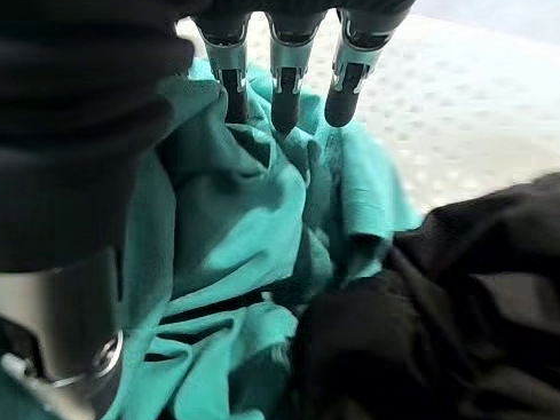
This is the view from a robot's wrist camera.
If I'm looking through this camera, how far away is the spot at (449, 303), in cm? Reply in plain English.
The camera is separated from the spot at (449, 303) by 14.3 centimetres.

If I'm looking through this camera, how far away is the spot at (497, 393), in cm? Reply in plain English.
The camera is separated from the spot at (497, 393) by 12.0 centimetres.

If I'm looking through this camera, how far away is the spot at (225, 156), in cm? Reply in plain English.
The camera is separated from the spot at (225, 156) by 14.5 centimetres.

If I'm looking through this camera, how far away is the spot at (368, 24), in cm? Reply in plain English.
The camera is separated from the spot at (368, 24) by 10.7 centimetres.

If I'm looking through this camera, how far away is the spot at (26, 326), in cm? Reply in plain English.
The camera is separated from the spot at (26, 326) by 6.7 centimetres.

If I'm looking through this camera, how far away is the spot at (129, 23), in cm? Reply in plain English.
The camera is separated from the spot at (129, 23) by 4.9 centimetres.

